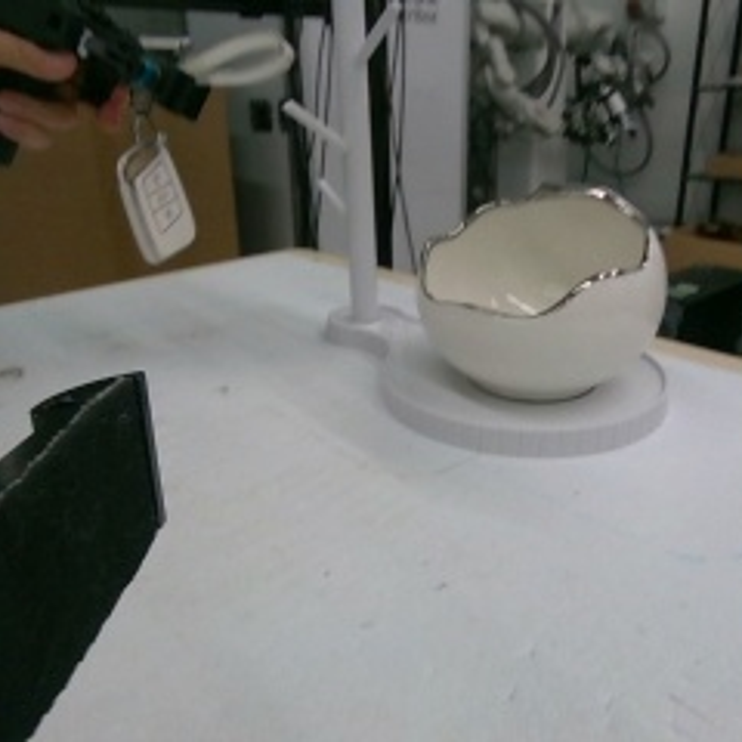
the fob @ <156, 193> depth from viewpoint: 15 in
